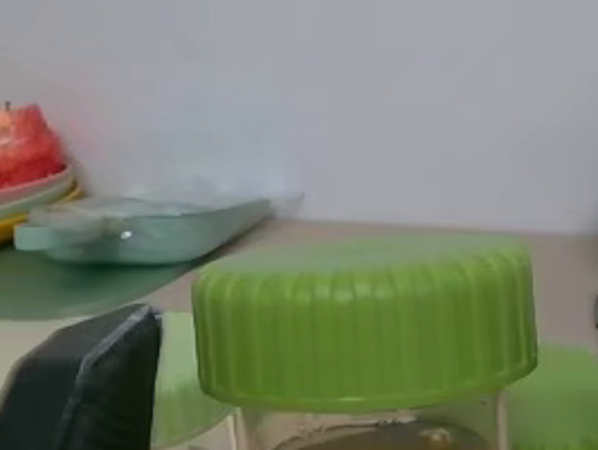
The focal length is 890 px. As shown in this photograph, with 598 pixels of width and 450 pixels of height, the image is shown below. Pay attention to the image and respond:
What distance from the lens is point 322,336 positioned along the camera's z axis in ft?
0.273

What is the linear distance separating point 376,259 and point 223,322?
0.017m

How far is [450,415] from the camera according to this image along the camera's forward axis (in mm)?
91

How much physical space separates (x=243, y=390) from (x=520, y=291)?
0.029m

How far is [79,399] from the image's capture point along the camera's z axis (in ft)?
0.239

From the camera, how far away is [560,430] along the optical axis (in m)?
0.108

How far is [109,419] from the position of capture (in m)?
0.077

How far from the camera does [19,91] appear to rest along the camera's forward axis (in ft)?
2.470

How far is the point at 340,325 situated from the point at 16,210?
0.604 meters

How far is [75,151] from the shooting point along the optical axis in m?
0.744

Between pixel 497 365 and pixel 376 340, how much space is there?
0.042 ft

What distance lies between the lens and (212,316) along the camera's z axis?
9.2 centimetres

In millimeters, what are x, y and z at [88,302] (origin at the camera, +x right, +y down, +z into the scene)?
(-130, 48, 547)

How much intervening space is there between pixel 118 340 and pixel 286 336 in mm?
17

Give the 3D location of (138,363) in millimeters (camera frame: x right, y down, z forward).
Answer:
(-16, 14, 90)

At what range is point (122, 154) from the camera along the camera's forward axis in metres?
0.724

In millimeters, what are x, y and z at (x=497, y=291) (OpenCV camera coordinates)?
(19, 6, 86)

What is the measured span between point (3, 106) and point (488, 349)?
0.695 metres
